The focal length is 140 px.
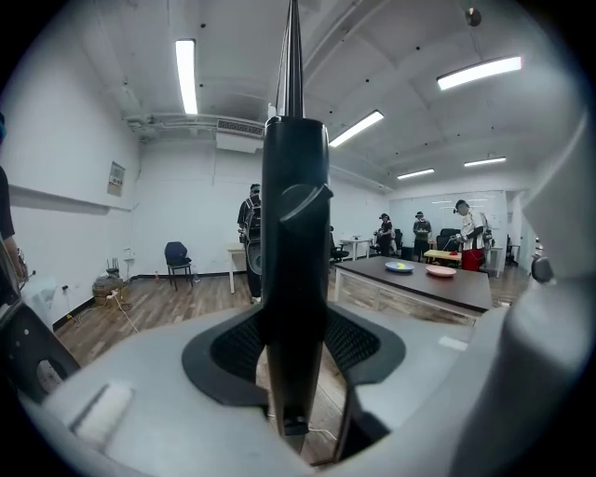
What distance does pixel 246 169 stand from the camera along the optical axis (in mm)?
2926

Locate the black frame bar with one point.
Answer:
(292,271)

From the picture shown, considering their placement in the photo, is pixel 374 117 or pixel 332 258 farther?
pixel 332 258

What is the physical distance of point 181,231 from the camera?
2.37 meters

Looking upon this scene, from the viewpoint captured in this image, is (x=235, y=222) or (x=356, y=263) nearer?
(x=356, y=263)

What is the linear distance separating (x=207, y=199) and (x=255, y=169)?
1289 mm

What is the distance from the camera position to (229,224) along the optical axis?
2841 mm

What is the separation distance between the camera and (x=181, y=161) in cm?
224.1

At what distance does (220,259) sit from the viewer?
276.7cm

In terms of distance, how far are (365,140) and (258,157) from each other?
289.1cm

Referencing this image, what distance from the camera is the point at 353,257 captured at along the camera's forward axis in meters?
4.07

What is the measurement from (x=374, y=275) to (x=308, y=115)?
328.1cm

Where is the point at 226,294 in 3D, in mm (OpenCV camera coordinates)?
(-1115, 921, 2008)

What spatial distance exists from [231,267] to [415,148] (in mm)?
5683

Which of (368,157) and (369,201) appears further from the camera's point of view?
(369,201)

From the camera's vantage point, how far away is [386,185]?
4.93 metres

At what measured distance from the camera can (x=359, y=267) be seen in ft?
3.90

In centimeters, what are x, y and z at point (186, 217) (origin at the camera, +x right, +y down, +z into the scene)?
(-223.7, -39.6, 241.5)
